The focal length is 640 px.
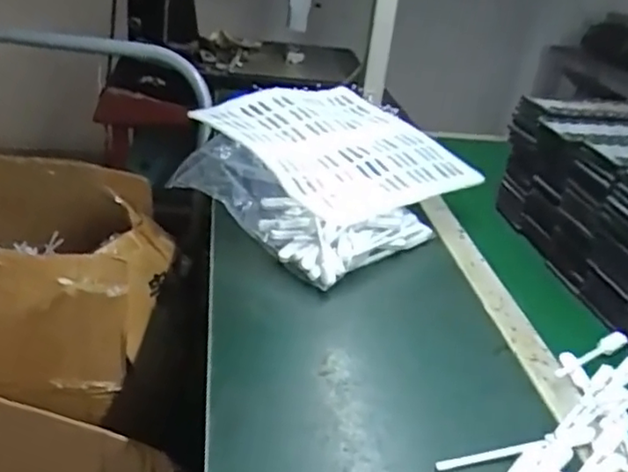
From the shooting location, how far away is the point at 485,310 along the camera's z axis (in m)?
0.701

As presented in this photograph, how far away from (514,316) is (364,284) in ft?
0.545

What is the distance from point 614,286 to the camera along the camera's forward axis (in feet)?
2.170

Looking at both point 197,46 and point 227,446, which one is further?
point 197,46

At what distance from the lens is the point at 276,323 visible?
0.646m

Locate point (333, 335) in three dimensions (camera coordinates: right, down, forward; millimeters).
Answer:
(19, 98, 630)

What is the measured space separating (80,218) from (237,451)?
0.694 m

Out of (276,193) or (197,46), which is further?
(197,46)

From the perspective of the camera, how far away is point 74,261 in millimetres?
767

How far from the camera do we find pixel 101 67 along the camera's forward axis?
1616mm

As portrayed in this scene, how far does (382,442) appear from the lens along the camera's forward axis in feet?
1.677

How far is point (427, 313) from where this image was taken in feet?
2.245

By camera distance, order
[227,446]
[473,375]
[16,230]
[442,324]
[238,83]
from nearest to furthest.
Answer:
[227,446] → [473,375] → [442,324] → [16,230] → [238,83]

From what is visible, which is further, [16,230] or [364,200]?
[16,230]

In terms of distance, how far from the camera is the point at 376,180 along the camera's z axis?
806 millimetres

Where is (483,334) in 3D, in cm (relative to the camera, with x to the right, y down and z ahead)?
(17.4, 10.1, 65.9)

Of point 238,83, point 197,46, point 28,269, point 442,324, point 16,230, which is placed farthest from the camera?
point 197,46

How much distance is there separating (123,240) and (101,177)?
0.175 metres

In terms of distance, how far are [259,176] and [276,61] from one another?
0.785 metres

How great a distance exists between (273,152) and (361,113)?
22.0 cm

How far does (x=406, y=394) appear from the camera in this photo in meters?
0.561

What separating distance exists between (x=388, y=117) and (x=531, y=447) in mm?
585

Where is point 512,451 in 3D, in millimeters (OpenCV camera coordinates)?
(156, 169, 504)
